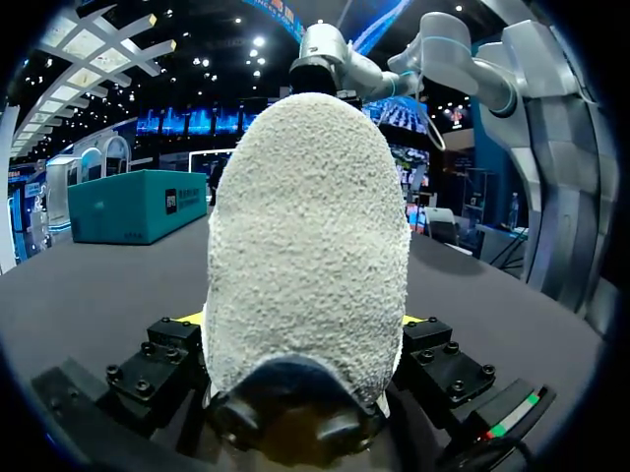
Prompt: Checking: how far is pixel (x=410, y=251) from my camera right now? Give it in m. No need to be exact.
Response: ~0.35 m

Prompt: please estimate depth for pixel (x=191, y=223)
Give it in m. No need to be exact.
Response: ~0.50 m

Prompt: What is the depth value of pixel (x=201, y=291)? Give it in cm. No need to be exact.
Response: ~19 cm

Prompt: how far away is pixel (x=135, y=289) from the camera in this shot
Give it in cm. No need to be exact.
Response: ~17 cm

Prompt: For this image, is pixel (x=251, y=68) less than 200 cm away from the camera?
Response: no

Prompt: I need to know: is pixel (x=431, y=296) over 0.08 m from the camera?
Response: yes

